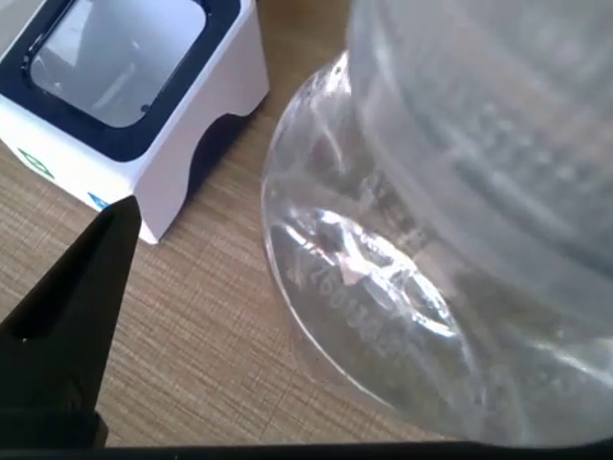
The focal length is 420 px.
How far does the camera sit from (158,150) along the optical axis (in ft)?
0.533

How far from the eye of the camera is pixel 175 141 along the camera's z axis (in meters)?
0.172

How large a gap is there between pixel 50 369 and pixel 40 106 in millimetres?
136

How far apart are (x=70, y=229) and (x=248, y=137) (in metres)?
0.106

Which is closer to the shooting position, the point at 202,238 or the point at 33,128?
the point at 33,128

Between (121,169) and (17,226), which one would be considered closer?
(121,169)

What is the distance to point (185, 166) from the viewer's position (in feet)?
0.619

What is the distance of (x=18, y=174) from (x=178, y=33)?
11.8 cm

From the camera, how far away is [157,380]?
18.4 centimetres

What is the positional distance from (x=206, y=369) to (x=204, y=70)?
0.133m

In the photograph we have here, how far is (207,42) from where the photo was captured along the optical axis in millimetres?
177

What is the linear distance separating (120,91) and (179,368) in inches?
5.04

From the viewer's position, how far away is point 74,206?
209 mm

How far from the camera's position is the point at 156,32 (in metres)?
0.190

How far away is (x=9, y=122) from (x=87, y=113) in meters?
0.034

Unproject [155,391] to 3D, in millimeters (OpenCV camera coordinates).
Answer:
(-69, 73, 183)

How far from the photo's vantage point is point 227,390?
185mm

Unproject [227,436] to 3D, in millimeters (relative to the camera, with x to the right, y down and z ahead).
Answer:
(-34, 90, 178)

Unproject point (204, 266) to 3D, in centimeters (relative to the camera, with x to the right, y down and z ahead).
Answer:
(-5.1, 1.8, 20.3)

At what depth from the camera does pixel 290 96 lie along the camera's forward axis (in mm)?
240

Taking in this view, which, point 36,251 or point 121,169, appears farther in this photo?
point 36,251
